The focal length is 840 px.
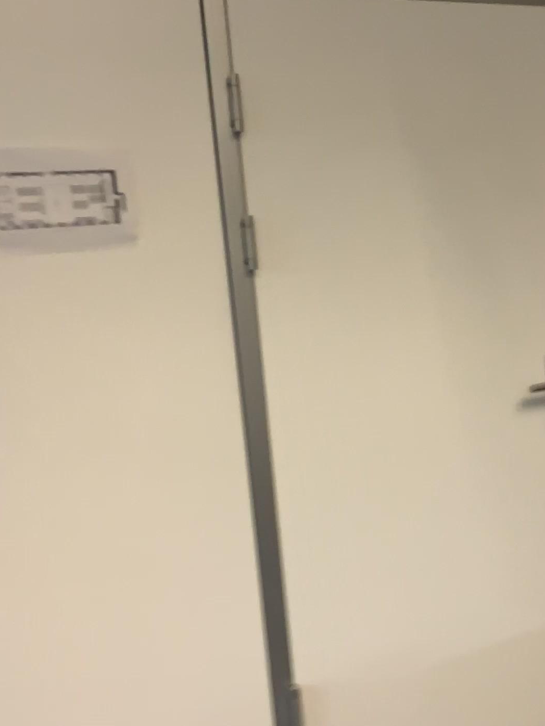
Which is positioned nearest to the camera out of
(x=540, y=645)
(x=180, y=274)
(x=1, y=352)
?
(x=1, y=352)

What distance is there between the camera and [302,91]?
6.37 ft

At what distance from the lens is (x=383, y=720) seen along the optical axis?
2175 mm

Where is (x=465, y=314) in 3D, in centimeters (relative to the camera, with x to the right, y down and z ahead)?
(51, -13, 219)

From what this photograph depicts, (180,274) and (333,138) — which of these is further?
(333,138)

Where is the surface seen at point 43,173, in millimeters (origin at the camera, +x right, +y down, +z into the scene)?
(-460, -382, 1725)

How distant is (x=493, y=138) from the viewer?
2177 mm

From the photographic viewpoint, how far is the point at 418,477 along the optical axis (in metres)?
2.17

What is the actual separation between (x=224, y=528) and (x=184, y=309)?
1.68ft

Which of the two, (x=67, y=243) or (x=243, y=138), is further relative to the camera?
(x=243, y=138)

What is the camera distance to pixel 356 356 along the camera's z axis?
2.06m

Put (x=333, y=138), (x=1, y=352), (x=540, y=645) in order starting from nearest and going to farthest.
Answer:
(x=1, y=352), (x=333, y=138), (x=540, y=645)

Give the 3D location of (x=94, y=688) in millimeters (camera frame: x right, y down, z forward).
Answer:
(-390, 716, 1847)

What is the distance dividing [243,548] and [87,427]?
18.6 inches

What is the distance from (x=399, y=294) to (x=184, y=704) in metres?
1.11

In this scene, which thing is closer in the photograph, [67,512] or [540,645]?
[67,512]

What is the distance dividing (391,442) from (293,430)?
0.92ft

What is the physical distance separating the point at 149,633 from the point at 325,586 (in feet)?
1.47

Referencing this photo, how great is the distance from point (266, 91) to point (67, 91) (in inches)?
17.4

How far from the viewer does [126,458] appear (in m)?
1.84

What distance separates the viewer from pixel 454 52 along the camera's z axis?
6.91 feet

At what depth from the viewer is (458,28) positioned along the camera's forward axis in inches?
82.9

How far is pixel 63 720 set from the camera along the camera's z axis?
182 cm
